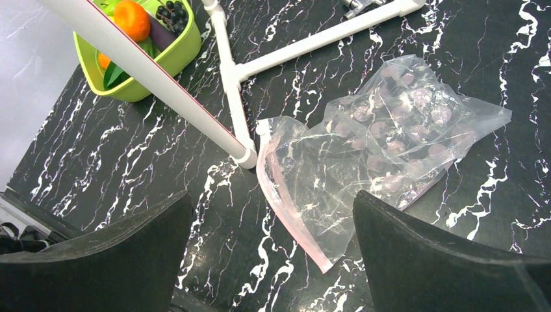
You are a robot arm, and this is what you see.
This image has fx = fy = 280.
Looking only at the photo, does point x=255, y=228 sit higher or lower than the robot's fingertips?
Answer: lower
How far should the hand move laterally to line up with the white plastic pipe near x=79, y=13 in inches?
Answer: 5.3 inches left
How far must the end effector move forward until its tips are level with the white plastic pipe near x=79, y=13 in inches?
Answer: 4.9 inches
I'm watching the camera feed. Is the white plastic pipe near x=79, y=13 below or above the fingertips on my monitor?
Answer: above
